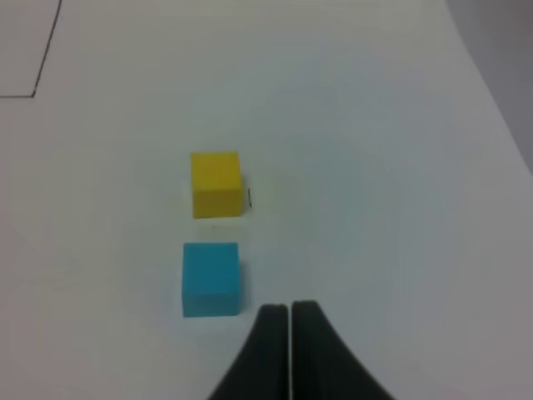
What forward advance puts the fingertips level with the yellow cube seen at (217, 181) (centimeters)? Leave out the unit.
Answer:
26.7
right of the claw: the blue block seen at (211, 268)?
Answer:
no
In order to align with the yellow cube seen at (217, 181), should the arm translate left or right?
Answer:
left
